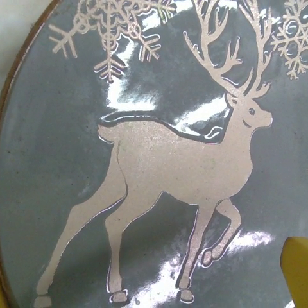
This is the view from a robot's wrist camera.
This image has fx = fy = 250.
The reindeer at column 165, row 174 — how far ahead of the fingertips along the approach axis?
2.3 cm.
